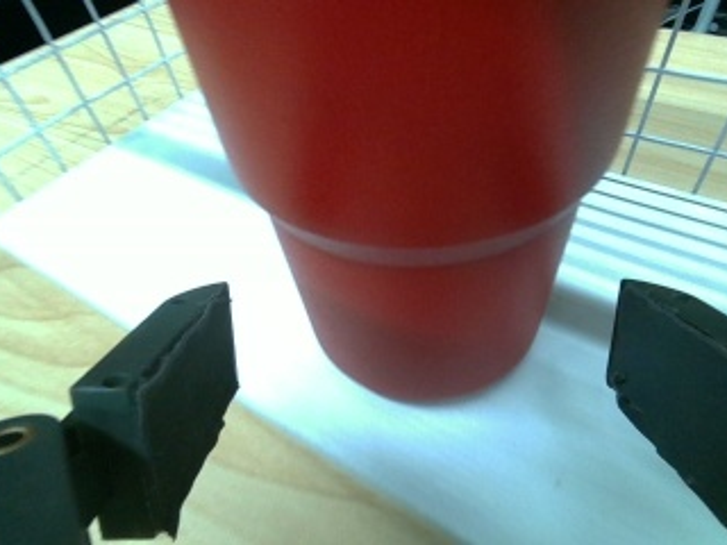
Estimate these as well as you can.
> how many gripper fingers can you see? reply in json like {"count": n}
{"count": 2}
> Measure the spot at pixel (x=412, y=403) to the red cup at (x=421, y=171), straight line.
Somewhere around 3.4 in.
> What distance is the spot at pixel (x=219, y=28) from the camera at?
2.6 in from the camera.
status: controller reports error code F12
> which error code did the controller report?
the controller reported error code F12.
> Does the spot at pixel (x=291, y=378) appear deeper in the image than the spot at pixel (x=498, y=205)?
Yes
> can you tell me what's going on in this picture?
a red cup stands on a white sheet on a light wooden surface, between two dark gripper fingers, with wire mesh behind it.
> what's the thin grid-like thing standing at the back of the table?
a wire mesh
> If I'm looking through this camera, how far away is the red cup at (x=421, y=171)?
2.9 in or so.
